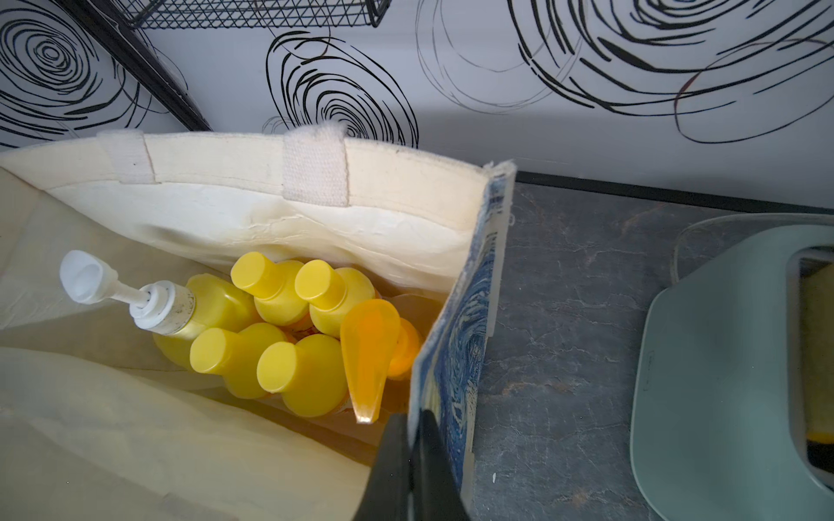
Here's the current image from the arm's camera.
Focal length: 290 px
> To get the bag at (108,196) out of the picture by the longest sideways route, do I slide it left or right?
Right.
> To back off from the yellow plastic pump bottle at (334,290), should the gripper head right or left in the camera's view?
Right.
